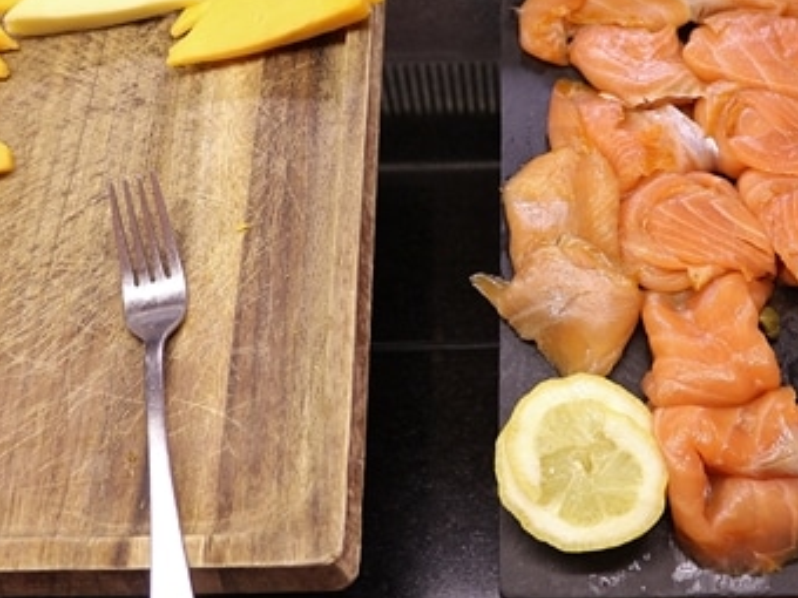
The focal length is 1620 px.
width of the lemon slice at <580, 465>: 6 centimetres
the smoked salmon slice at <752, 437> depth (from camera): 57 centimetres
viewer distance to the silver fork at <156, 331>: 59 centimetres
